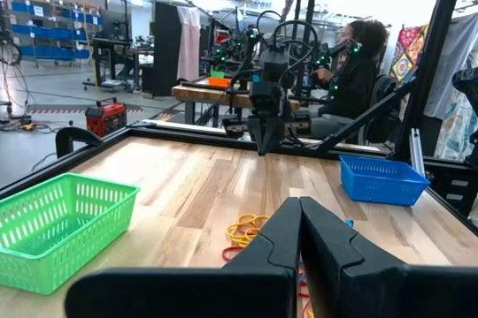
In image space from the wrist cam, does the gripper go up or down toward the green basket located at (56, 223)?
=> Down
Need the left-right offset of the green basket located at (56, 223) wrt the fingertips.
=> Left by 0.295 m
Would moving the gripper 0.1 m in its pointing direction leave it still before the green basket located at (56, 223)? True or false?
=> True
